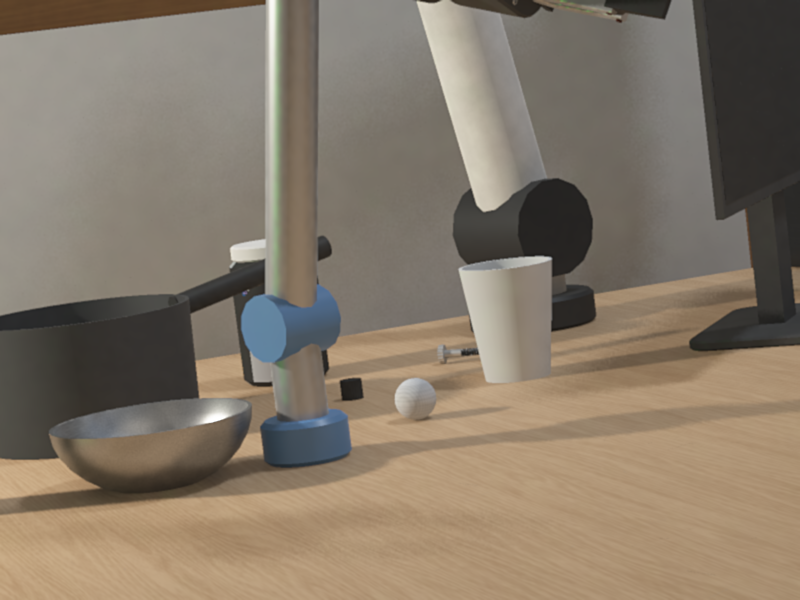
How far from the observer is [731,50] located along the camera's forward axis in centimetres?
208.1

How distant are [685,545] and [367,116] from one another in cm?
136.1

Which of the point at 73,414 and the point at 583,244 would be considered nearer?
the point at 73,414

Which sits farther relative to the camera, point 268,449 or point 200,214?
point 200,214

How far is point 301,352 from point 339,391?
375 millimetres

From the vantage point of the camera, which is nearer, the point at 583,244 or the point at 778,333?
the point at 778,333

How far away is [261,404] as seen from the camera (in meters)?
2.204

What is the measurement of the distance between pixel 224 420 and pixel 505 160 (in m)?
0.737

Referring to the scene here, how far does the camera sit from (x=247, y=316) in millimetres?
1863

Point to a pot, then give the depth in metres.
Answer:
[103, 357], 2.028 metres

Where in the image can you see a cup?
(511, 316)

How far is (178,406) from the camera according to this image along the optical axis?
1926mm

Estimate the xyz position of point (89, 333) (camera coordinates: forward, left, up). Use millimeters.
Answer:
(2022, 268, -29)

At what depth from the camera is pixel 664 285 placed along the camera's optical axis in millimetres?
2739

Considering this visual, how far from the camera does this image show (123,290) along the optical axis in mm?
2639

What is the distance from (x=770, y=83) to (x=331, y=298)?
570 millimetres

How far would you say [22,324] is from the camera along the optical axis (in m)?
2.191

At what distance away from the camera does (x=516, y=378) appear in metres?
2.149

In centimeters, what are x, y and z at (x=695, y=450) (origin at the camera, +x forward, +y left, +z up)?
(172.3, -21.7, -11.1)
